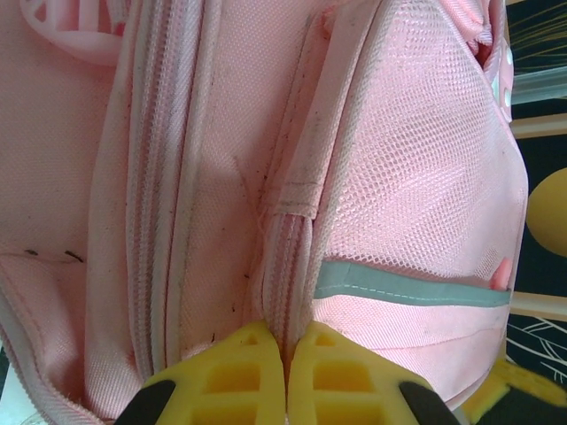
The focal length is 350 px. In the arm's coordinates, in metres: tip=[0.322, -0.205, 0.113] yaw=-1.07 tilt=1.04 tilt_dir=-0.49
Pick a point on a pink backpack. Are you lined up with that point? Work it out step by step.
Pink backpack: at (288, 226)
Spot straight below the gripper: (223, 326)
Error right in the picture ≈ -0.006 m, after correcting for the viewing angle (in raw pixels, the point is right of the landing spot)
Error up in the picture ≈ 0.032 m
Picture right, in the arm's axes = (cos(yaw), sin(yaw)) = (cos(-1.07), sin(-1.07)) = (0.480, -0.877)
Picture up, in the arm's axes = (-sin(yaw), cos(yaw)) = (0.877, 0.480)
Move = error right × picture right + error up × picture up = -0.006 × (0.480, -0.877) + 0.032 × (0.877, 0.480) = (0.025, 0.021) m
New position = tip + move = (0.322, -0.205) + (0.025, 0.021) = (0.347, -0.184) m
Length of the move = √(0.025² + 0.021²) = 0.033 m
Lined up (within 0.02 m)? 0.033 ≥ 0.02, so no
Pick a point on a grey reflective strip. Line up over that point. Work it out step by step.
Grey reflective strip: at (341, 278)
Spot straight below the gripper: (223, 326)
Error right in the picture ≈ 0.019 m
Error up in the picture ≈ 0.016 m
Picture right, in the arm's axes = (cos(yaw), sin(yaw)) = (cos(-1.07), sin(-1.07)) = (0.480, -0.877)
Picture up, in the arm's axes = (-sin(yaw), cos(yaw)) = (0.877, 0.480)
Move = error right × picture right + error up × picture up = 0.019 × (0.480, -0.877) + 0.016 × (0.877, 0.480) = (0.023, -0.009) m
New position = tip + move = (0.322, -0.205) + (0.023, -0.009) = (0.345, -0.214) m
Length of the move = √(0.023² + (-0.009)²) = 0.025 m
Lined up before moving (within 0.02 m)? 0.025 ≥ 0.02, so no
